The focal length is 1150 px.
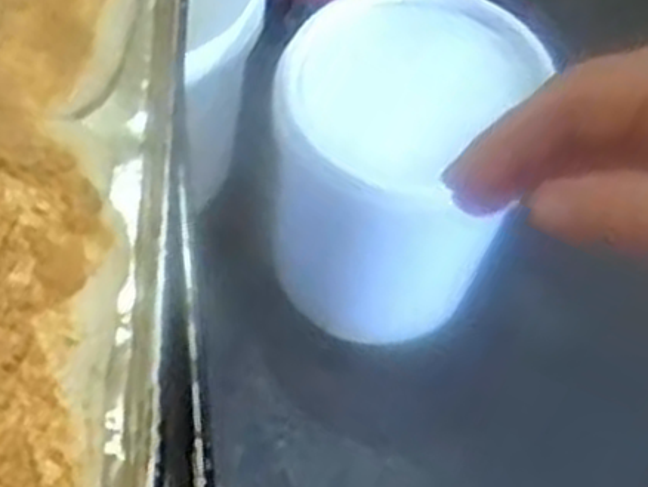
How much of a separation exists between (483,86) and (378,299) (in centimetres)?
31.9

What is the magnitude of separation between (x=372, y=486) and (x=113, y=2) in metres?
1.07

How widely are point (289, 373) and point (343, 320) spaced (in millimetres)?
103

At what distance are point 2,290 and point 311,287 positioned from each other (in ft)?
3.75

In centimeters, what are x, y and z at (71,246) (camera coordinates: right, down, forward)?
(-8.9, 0.1, 40.0)

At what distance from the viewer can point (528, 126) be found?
352 mm

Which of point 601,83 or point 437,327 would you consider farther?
point 437,327

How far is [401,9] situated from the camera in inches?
52.95

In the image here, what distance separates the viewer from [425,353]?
1531 millimetres

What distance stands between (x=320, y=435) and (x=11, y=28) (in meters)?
1.08

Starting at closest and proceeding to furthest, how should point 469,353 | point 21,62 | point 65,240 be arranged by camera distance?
1. point 65,240
2. point 21,62
3. point 469,353

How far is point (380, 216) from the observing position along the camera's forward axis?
133.6 cm

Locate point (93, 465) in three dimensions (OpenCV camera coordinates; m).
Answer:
(-0.072, 0.070, 0.357)

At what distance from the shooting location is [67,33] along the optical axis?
1.486 feet

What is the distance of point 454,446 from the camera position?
1491mm

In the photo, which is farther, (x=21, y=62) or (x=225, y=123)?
(x=225, y=123)

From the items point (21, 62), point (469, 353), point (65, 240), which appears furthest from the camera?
point (469, 353)

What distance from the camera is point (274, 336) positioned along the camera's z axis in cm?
154.5

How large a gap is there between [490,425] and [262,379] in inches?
11.54

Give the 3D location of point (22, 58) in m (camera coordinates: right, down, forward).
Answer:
(-0.120, -0.074, 0.446)

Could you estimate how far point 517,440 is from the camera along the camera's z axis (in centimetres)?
147.3

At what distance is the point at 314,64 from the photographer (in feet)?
4.25
